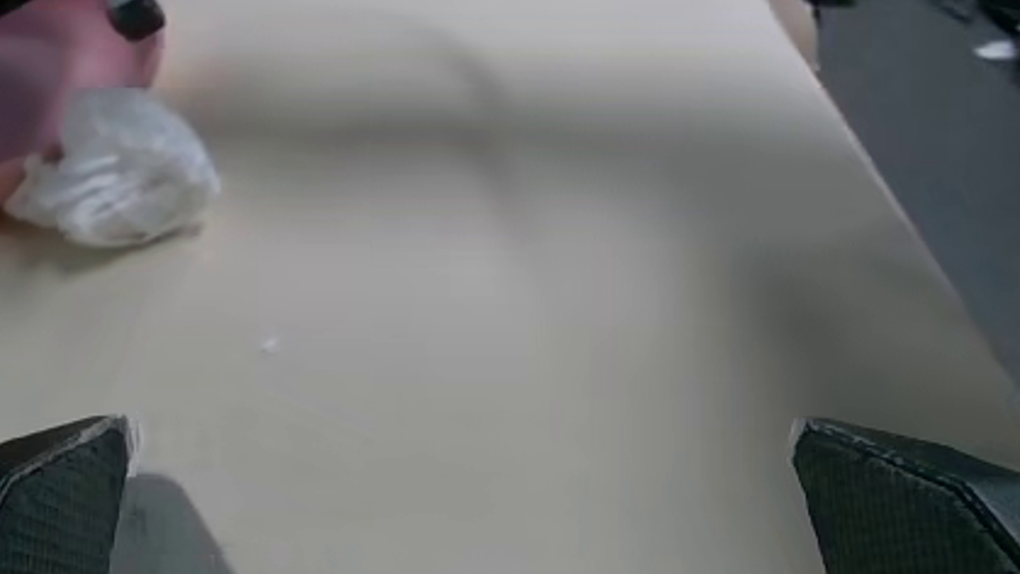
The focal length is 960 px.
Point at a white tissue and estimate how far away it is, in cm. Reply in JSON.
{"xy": [135, 178], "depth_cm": 30.2}
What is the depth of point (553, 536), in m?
0.220
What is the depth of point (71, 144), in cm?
30.9
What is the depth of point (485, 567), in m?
0.216
